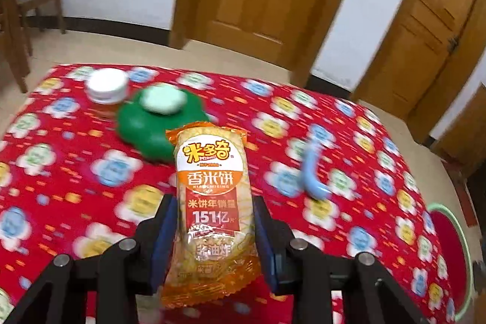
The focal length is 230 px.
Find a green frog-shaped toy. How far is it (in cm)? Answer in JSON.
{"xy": [152, 123], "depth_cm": 20.0}
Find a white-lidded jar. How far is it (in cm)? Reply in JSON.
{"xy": [107, 88], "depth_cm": 19.9}
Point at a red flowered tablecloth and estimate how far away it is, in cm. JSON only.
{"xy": [51, 194], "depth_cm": 15.4}
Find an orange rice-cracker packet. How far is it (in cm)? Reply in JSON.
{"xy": [210, 190], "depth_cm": 11.0}
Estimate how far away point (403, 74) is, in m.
1.378
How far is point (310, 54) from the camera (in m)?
1.312
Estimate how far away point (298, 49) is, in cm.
145.1
